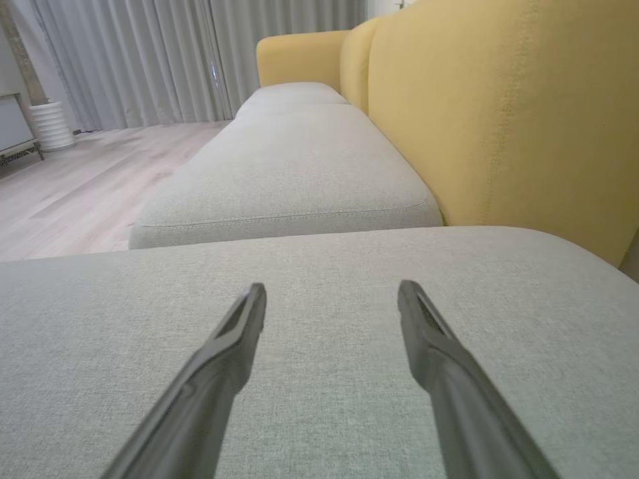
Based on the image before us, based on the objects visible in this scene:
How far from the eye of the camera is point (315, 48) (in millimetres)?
2477

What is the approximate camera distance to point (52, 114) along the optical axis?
2.680 m

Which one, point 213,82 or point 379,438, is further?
point 213,82

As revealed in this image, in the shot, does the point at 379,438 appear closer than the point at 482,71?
Yes

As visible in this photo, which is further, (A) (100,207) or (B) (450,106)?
(A) (100,207)

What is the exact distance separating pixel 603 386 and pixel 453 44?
21.78 inches

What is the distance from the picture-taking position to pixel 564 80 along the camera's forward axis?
0.407 m

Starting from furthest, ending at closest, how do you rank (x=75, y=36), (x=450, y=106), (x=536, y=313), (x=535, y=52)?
(x=75, y=36) → (x=450, y=106) → (x=535, y=52) → (x=536, y=313)

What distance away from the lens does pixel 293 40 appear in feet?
8.259

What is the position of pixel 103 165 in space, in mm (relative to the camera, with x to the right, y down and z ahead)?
(-1442, -494, 2240)

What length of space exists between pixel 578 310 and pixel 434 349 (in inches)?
9.85

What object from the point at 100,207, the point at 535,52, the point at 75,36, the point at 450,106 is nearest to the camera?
the point at 535,52

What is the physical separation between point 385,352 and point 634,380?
0.158 m

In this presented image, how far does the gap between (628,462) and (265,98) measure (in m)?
1.836

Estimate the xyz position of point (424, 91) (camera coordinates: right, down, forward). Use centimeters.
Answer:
(21.9, -30.8, 70.1)

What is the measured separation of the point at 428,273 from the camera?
0.300 m

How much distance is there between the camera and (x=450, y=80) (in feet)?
1.856

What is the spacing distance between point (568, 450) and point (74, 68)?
4330 mm

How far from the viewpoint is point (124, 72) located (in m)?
3.277

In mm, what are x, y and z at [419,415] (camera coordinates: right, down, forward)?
(57, 101, 178)

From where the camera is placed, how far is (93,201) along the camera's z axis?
164.8 cm

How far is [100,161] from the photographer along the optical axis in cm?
234.4

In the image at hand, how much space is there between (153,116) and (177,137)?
0.856 meters
